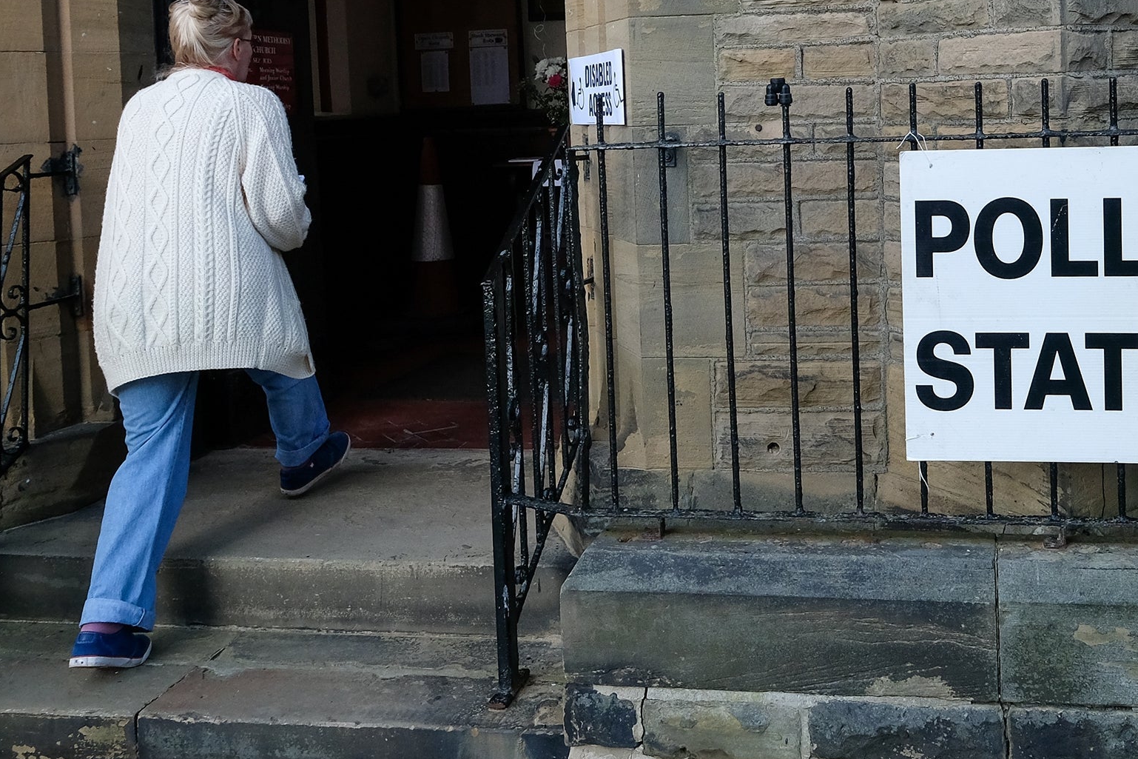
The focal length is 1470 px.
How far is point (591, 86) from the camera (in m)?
4.375
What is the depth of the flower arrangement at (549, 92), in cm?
736.7
